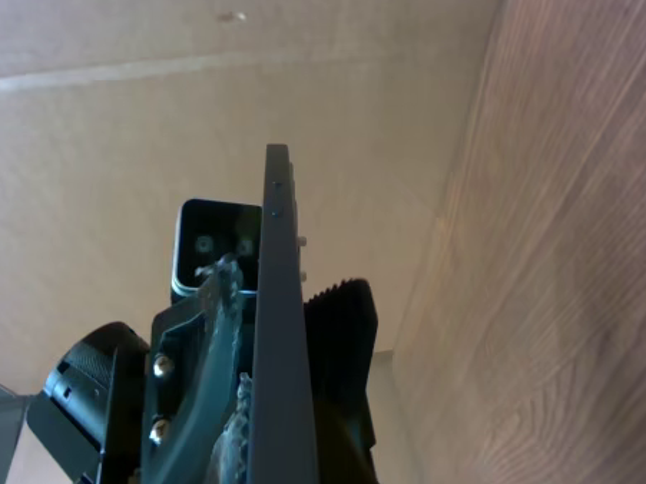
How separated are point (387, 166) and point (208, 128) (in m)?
0.21

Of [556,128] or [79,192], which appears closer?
[556,128]

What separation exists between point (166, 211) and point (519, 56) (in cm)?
39.5

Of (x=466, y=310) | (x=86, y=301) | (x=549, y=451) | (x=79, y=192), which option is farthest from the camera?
(x=86, y=301)

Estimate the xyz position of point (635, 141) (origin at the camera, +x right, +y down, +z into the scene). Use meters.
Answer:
(0.190, -0.061, 0.292)

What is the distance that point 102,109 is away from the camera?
42.0 cm

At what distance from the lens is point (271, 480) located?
0.198ft

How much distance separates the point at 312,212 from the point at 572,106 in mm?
316

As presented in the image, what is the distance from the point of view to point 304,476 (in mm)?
62

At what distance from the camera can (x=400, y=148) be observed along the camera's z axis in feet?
1.72

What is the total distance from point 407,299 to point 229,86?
49.9 centimetres

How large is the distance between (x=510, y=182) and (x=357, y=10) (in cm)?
20.4

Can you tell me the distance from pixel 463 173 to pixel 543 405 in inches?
9.76

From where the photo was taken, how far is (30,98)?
39.8 centimetres

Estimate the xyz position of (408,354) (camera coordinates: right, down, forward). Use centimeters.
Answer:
(15.5, 20.4, 85.2)

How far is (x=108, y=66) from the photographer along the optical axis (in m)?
0.39

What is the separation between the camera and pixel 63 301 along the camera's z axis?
64.5 cm

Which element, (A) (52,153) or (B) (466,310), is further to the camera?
(B) (466,310)

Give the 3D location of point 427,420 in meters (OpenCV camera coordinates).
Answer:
(0.179, 0.307, 0.808)

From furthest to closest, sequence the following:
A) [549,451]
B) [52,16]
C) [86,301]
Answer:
[86,301], [549,451], [52,16]

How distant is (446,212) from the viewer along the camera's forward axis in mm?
591

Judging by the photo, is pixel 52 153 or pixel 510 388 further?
pixel 510 388

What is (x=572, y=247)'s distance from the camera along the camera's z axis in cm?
36.5
